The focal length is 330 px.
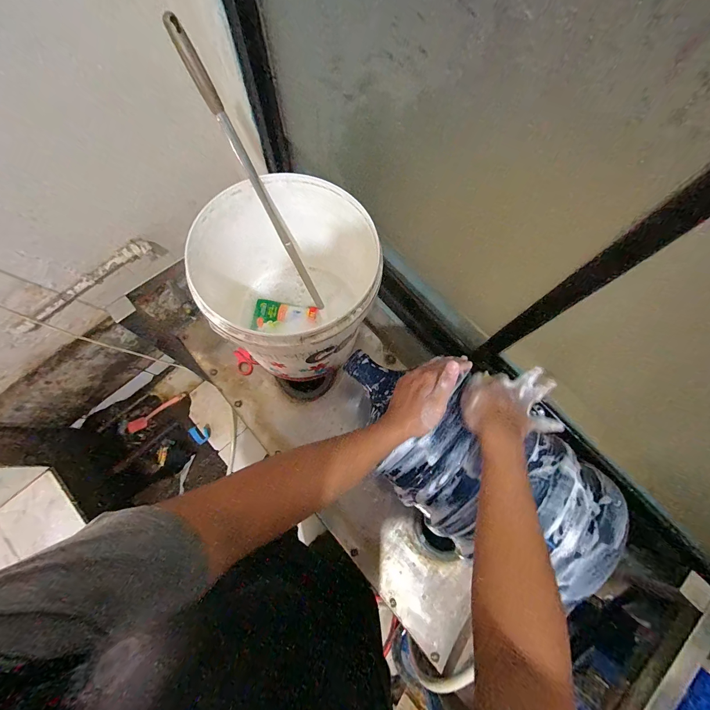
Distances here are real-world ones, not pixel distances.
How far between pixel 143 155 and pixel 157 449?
1139 millimetres

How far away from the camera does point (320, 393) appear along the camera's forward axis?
2.478 feet

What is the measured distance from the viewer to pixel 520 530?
365 mm

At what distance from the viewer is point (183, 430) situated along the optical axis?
1.45 meters

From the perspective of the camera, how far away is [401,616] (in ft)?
2.04

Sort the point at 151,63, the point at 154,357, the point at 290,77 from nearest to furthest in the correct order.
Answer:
the point at 290,77
the point at 151,63
the point at 154,357

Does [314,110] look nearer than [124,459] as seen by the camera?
Yes

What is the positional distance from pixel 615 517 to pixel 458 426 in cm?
24.1

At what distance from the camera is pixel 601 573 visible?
0.43 metres

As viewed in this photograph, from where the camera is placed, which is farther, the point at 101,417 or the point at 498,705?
the point at 101,417

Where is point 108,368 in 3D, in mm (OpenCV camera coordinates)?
(-873, 46, 1156)

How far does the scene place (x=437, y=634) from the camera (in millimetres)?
617

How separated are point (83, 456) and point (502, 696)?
1.60 meters

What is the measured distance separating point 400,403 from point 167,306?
40.89 inches

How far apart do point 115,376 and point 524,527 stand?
137.6 centimetres

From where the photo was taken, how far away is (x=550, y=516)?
1.459 ft

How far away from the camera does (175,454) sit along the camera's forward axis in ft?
4.78

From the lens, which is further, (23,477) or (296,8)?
(23,477)

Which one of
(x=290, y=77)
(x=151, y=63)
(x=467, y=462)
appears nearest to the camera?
(x=467, y=462)

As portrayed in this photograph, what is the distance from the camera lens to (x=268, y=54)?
1.955ft

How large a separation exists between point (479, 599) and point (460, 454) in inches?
6.73

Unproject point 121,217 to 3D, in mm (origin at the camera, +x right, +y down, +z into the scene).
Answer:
(-631, -374, 884)

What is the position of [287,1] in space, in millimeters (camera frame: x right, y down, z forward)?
(-105, -553, 511)
